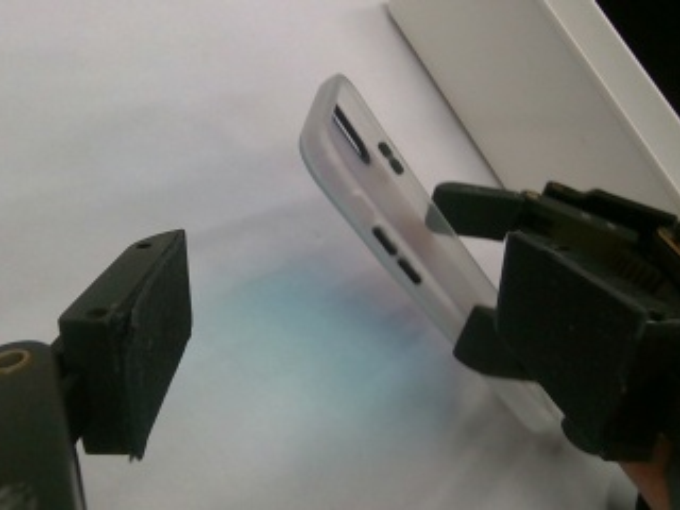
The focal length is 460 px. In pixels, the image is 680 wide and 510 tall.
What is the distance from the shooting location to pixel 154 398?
74 mm

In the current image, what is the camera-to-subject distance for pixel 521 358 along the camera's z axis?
10.2 cm

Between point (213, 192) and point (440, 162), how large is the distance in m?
0.180

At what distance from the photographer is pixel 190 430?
0.171 metres

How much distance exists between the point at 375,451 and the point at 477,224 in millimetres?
115

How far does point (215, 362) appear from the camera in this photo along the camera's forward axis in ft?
0.611

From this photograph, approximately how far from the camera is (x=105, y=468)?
0.150 meters

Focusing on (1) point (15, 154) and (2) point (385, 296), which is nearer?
(1) point (15, 154)

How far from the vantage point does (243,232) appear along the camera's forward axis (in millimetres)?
219

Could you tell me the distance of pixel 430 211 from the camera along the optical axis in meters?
0.205

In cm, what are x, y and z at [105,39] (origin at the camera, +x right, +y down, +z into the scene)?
(-11.7, -10.8, 21.7)

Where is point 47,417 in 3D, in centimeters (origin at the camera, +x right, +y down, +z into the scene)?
(-3.3, 1.9, 4.9)

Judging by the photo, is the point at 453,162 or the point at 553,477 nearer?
the point at 553,477

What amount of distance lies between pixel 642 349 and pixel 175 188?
187 millimetres

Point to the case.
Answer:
(366, 181)

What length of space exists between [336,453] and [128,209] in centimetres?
14.0

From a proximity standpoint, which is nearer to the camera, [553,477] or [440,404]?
[440,404]

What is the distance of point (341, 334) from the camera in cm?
22.8
